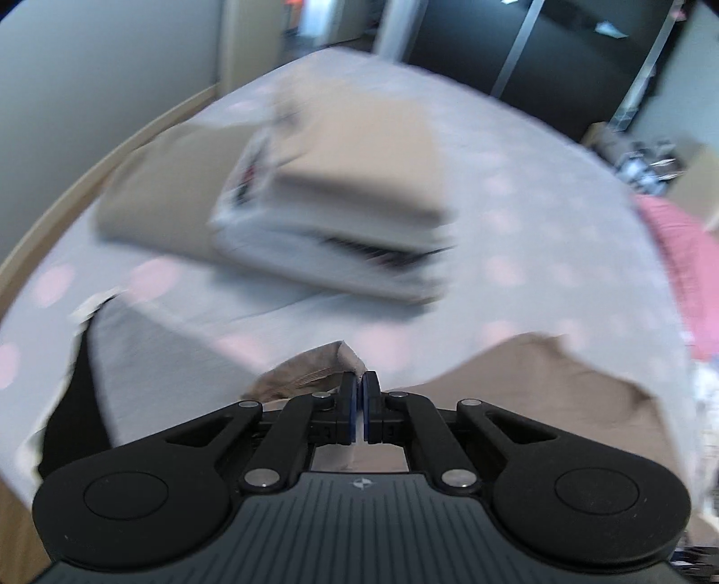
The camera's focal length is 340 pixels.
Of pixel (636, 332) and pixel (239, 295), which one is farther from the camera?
pixel (636, 332)
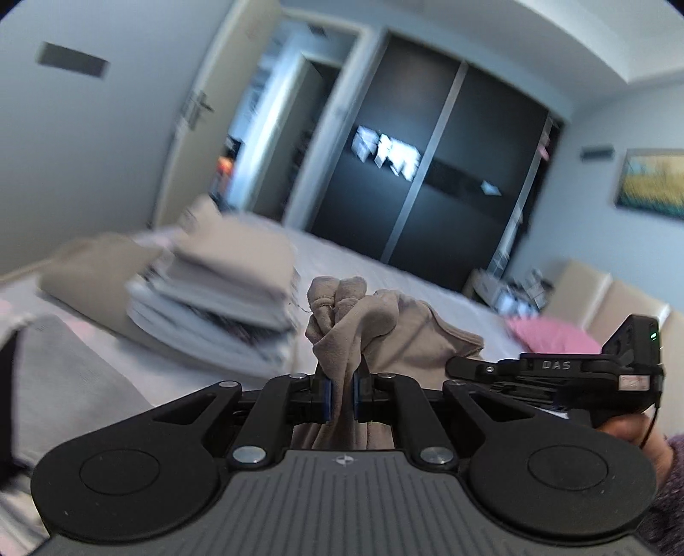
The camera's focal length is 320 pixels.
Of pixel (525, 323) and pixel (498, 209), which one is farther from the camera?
pixel (498, 209)
